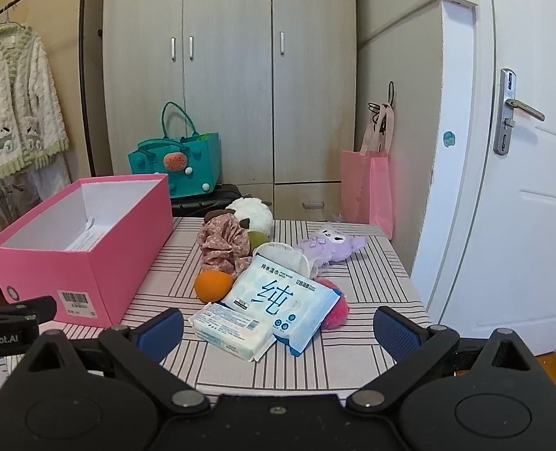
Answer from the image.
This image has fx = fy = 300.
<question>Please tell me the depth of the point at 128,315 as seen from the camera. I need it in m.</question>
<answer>~0.342 m</answer>
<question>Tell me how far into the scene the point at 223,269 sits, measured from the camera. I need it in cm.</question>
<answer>~41.1 cm</answer>
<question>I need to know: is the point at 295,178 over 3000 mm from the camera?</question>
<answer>no</answer>
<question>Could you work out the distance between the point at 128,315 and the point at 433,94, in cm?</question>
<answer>~75.9 cm</answer>
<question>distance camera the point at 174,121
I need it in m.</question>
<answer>~1.140 m</answer>
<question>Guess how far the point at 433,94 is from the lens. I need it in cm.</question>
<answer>~61.7 cm</answer>
